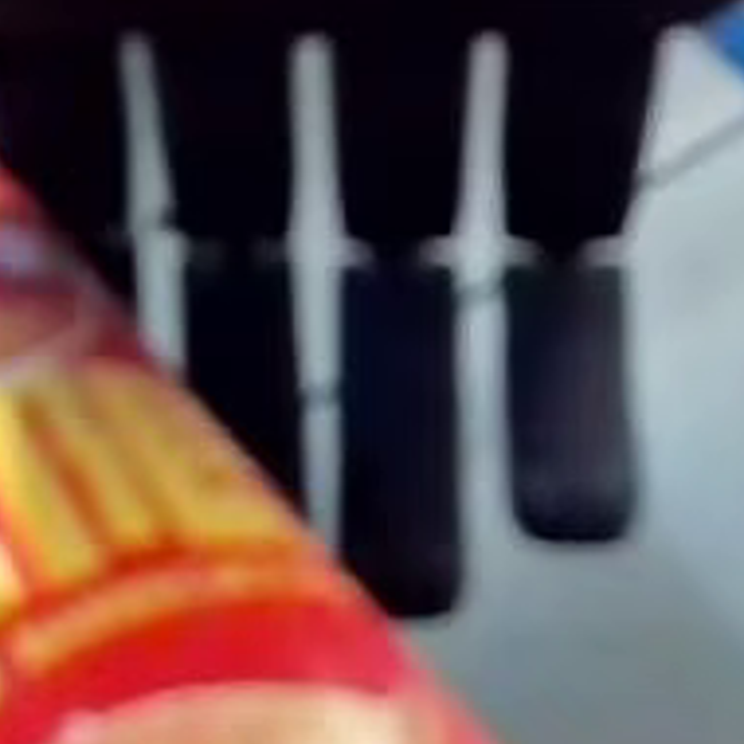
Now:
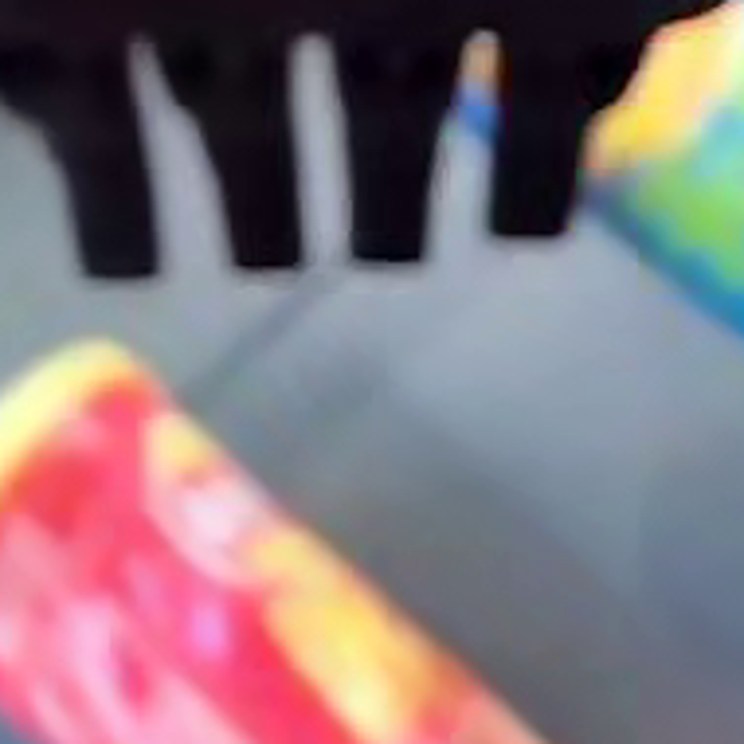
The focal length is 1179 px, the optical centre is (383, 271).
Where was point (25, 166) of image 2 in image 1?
hidden
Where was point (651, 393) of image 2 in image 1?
out of view
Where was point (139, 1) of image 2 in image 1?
on the gripper
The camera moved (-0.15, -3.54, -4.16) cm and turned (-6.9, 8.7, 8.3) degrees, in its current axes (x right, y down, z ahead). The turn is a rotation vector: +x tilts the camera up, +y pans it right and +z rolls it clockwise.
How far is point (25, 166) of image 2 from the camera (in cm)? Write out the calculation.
In image 1: hidden, so can't triangulate
Depth ≈ 36.9 cm
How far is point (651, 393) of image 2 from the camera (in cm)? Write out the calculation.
In image 1: out of view, so can't triangulate
Depth ≈ 32.0 cm
